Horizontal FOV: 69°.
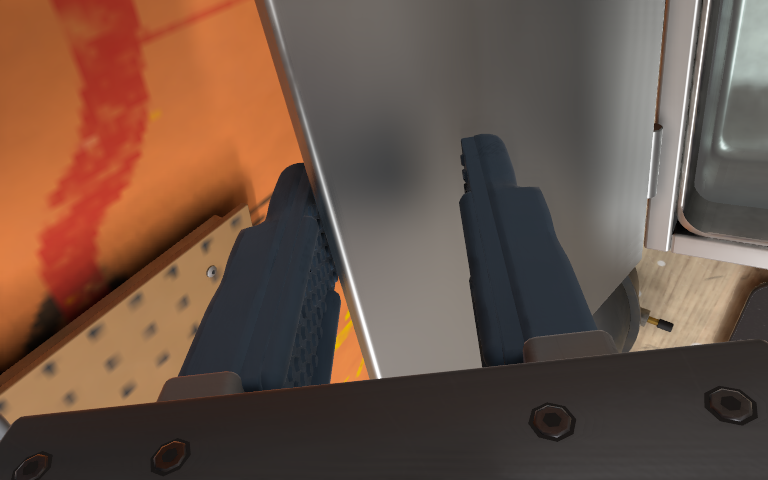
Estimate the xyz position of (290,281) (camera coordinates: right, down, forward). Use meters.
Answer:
(-0.018, 0.008, 0.106)

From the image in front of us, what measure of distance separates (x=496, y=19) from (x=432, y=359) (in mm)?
102

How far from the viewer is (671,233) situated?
0.938 ft

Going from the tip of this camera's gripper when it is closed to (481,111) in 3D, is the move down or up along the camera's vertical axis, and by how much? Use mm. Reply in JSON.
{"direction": "up", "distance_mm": 24}

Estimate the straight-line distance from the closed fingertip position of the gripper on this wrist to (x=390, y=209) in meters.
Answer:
0.011

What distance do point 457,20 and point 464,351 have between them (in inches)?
4.20

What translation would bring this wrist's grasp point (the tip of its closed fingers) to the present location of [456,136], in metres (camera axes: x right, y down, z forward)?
(0.016, -0.016, 0.000)

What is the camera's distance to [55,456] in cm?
6.8

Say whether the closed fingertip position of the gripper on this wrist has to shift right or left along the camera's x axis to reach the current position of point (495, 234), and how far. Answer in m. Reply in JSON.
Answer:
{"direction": "right", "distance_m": 0.017}

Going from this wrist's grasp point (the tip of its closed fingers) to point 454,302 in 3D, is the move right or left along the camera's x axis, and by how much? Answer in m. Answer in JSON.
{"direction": "right", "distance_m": 0.019}

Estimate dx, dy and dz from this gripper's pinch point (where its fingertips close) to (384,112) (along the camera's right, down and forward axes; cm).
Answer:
(-0.3, -1.8, -2.1)

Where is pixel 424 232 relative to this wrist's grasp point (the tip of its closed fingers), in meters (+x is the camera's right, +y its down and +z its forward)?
(0.008, 0.010, 0.003)

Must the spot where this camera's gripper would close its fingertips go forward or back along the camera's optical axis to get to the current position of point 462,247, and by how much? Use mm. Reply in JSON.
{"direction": "forward", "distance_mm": 19}

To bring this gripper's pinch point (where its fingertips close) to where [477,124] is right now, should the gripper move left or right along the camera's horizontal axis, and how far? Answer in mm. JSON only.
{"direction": "right", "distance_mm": 23}

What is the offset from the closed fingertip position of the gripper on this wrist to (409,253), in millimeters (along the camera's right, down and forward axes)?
(3, 16, 1)

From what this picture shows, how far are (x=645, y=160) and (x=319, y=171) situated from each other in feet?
0.612

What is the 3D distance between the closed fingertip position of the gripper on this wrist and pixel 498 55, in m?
0.048

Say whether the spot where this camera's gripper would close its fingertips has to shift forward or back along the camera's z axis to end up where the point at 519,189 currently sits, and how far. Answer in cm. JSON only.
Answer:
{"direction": "back", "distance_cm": 3.7}

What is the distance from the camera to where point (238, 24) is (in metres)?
0.326

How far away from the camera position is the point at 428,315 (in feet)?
0.557
